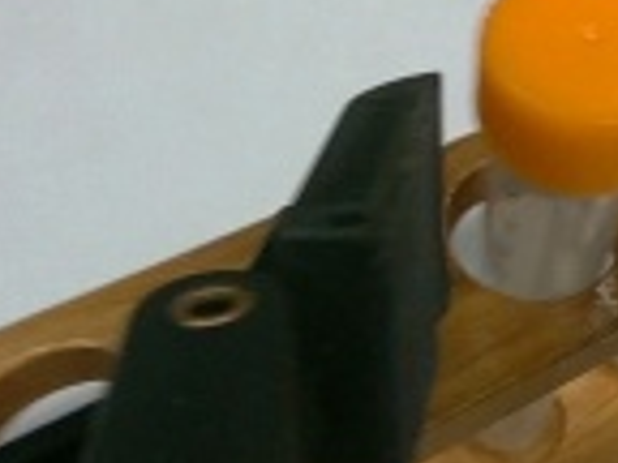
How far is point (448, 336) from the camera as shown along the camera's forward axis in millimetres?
110

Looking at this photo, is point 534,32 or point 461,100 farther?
point 461,100

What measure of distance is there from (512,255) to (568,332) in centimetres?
1.3

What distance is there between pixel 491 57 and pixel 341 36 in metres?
0.182

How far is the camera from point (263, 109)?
0.248m

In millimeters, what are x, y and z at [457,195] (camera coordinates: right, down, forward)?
(17, -4, 109)

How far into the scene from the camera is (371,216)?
74 millimetres

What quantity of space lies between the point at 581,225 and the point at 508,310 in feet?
0.092

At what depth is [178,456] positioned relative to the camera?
59 millimetres

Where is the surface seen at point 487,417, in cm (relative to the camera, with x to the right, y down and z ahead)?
(2.1, 2.2, 10.9)

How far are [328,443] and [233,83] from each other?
0.184m

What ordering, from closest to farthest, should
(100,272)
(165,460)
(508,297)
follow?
(165,460)
(508,297)
(100,272)

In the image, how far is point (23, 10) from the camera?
0.274 meters

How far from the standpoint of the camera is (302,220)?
0.249ft

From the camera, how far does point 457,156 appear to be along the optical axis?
113 millimetres

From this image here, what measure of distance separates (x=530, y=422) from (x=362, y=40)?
126 millimetres

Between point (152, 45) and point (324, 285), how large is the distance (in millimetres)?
200

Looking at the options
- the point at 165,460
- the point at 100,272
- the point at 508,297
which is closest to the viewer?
the point at 165,460

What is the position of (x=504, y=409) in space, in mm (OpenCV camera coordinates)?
(23, 21, 110)

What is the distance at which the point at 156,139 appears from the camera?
0.808 ft

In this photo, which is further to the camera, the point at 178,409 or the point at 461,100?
the point at 461,100

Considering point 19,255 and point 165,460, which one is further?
point 19,255

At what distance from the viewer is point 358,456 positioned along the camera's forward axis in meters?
0.080
